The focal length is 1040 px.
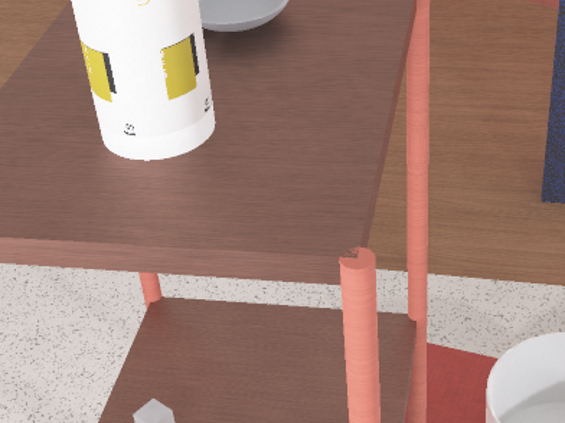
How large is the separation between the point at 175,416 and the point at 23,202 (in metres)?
0.340

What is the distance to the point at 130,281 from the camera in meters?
1.508

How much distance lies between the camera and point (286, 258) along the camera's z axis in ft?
1.637

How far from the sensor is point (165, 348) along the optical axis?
0.905 m

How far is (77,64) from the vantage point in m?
0.673

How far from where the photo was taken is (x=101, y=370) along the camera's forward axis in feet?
4.469

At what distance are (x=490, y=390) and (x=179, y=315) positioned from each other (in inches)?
15.79

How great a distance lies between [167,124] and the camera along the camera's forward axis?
1.845ft

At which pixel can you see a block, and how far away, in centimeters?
(154, 422), 80.6 centimeters

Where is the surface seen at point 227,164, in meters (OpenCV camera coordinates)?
(-0.030, -0.025, 0.564)

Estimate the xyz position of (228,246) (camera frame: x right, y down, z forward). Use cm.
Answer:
(-2.6, 1.7, 50.6)

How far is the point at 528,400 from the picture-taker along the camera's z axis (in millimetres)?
1238

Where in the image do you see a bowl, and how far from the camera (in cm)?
(239, 2), 71.8 cm

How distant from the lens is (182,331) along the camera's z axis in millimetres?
922
